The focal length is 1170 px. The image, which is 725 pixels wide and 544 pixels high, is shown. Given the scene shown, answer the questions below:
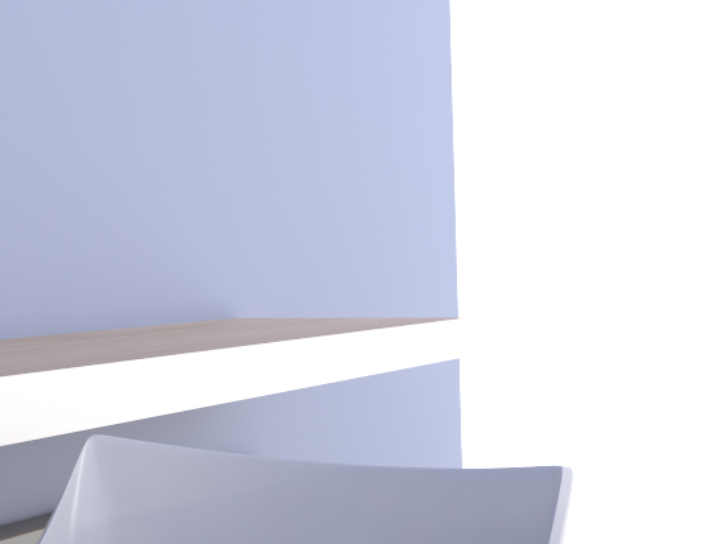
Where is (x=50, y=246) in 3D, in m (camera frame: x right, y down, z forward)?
(-0.46, -0.04, 1.72)

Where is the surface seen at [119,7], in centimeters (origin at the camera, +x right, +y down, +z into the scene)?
(-38, -41, 185)

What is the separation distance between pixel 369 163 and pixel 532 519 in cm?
176

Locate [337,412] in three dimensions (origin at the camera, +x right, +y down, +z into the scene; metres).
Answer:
(-0.05, 0.29, 2.37)

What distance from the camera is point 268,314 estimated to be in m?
2.18

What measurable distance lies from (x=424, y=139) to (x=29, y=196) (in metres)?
1.22

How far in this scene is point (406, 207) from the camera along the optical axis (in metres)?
2.64

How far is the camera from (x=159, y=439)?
1907 mm

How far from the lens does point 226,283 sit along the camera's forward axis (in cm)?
207

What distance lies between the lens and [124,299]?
72.7 inches

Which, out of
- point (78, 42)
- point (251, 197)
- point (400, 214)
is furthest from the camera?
point (400, 214)

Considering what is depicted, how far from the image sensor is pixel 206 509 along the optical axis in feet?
3.19

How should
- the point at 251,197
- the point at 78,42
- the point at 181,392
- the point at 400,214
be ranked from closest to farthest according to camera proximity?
the point at 181,392, the point at 78,42, the point at 251,197, the point at 400,214

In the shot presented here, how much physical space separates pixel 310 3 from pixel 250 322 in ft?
2.45

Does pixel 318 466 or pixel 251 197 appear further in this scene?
pixel 251 197

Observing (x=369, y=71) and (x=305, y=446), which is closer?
(x=305, y=446)

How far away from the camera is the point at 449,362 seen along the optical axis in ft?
9.20

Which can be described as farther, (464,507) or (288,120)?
(288,120)

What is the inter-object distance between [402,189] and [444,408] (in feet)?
1.78

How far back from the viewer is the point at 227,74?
2089 millimetres

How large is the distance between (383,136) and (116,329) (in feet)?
3.07

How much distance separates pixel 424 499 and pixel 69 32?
114 cm

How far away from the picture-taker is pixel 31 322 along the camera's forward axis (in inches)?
66.1
